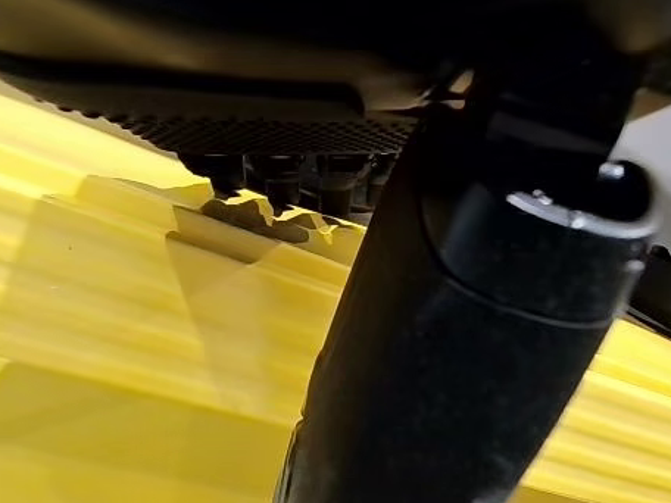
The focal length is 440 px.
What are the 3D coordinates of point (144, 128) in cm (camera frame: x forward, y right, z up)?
(7.5, -3.3, 2.1)

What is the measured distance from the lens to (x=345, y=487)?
0.259 ft

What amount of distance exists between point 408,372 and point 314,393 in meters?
0.024

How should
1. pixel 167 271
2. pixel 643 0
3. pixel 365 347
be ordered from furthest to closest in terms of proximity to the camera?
pixel 167 271 → pixel 365 347 → pixel 643 0

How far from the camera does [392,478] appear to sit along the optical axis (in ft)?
0.246

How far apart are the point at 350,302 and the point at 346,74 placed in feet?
0.125

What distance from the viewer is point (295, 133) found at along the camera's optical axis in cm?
7.6

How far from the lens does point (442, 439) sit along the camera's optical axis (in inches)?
2.79

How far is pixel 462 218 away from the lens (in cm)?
6.2

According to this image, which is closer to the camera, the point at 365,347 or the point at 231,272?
the point at 365,347

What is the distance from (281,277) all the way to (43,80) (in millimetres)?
64

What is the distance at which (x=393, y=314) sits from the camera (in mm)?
71

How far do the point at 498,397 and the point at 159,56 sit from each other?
0.067 metres

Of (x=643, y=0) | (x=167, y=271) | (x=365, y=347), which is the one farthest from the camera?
(x=167, y=271)

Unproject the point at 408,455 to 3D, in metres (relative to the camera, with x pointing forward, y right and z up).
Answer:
(0.073, 0.012, -0.033)

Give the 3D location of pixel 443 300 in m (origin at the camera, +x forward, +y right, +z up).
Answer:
(0.067, 0.016, -0.007)

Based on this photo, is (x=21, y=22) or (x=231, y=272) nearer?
(x=21, y=22)

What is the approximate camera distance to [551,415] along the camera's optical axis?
2.69 inches

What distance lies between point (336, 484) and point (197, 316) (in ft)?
0.168

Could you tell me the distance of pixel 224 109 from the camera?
0.067 m

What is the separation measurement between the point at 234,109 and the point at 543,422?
0.066m

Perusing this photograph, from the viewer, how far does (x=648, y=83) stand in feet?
0.199
